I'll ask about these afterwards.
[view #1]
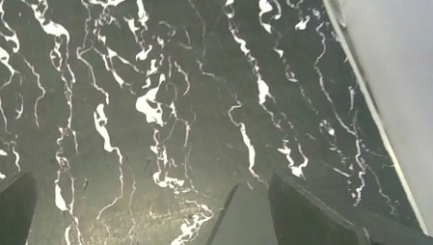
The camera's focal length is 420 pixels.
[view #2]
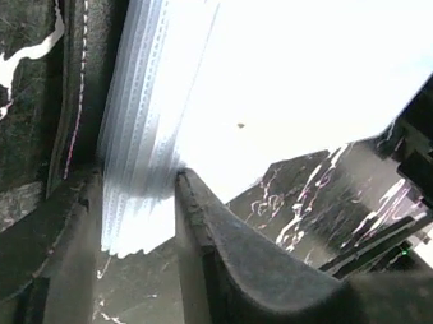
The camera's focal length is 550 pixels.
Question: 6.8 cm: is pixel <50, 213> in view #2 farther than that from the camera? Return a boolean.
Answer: True

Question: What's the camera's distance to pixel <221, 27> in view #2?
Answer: Around 11.2 cm.

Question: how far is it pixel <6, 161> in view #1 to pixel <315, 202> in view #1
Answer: Around 36.5 cm.

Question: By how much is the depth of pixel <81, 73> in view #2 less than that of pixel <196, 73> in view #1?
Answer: 34.3 cm.

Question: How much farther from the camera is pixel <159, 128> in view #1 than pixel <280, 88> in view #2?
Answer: 28.1 cm.

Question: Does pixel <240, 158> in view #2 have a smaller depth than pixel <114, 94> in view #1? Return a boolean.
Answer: True

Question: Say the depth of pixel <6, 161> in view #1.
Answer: Around 39.1 cm.

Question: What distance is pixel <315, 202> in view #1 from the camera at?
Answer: Around 11.2 cm.

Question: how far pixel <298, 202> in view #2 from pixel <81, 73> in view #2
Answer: Around 20.5 cm.

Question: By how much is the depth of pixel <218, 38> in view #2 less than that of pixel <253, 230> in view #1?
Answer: 28.0 cm.

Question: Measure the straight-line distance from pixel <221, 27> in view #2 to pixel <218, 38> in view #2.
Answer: Around 0.3 cm.

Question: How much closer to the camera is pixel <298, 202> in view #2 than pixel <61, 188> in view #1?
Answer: 8.7 cm.

